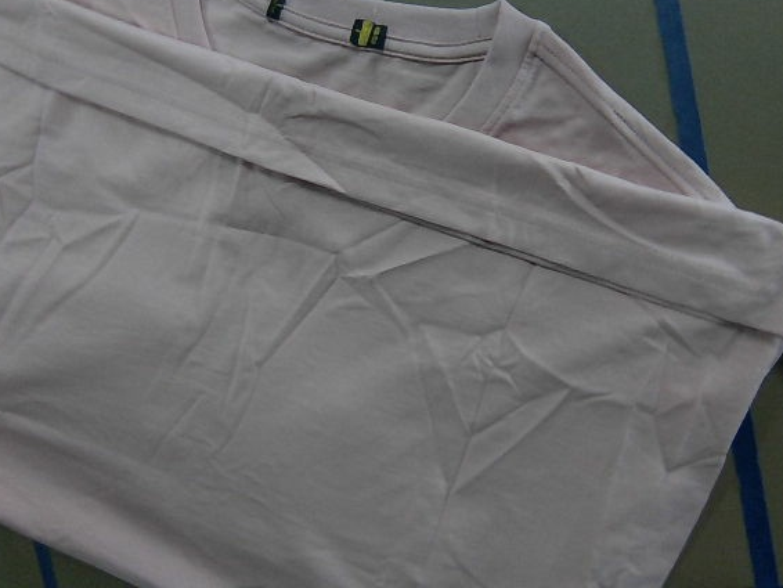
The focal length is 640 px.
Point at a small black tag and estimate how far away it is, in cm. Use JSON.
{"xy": [367, 35], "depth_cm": 30.6}
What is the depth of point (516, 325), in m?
0.299
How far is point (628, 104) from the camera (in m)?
0.281
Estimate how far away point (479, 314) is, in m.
0.303
